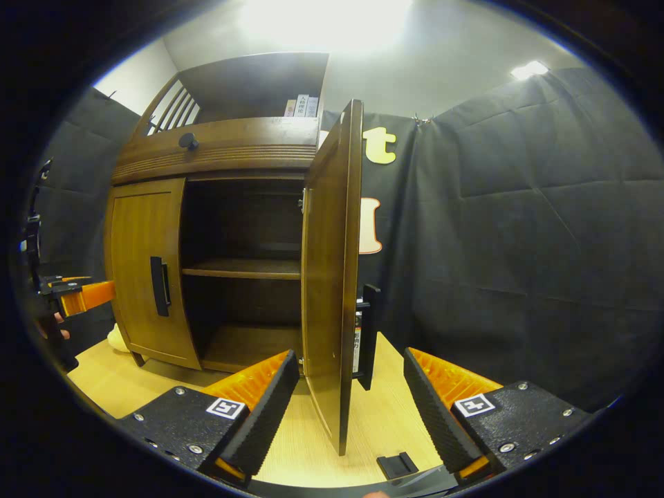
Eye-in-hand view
depth of pixel 301,405 (millimeters) ... 393
depth of pixel 224,255 (millimeters) ... 654
depth of pixel 472,180 (millimeters) ... 727
depth of pixel 438,270 (millimeters) ... 828
depth of pixel 199,155 (millimeters) ... 367
depth of pixel 455,342 (millimeters) ... 675
